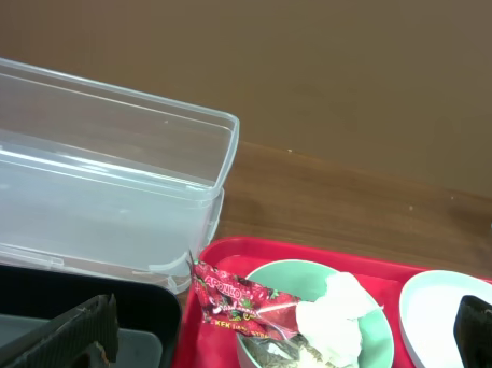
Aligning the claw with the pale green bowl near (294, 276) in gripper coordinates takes 0.5 cm right and 12.6 cm down.
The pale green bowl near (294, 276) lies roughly 20.9 cm from the fingertips.
